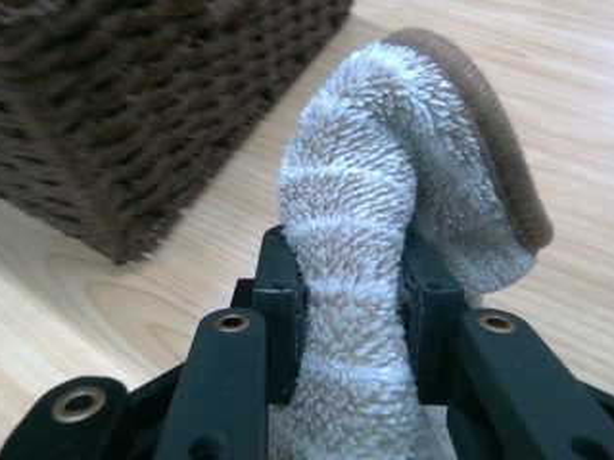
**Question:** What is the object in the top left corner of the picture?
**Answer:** It is a dark brown woven basket.

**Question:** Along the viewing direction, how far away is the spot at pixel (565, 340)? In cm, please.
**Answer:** From where the picture was taken, the spot at pixel (565, 340) is about 18.1 cm away.

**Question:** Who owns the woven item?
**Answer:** The photo can't show who owns it.

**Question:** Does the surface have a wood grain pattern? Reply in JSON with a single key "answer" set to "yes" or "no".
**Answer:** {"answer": "yes"}

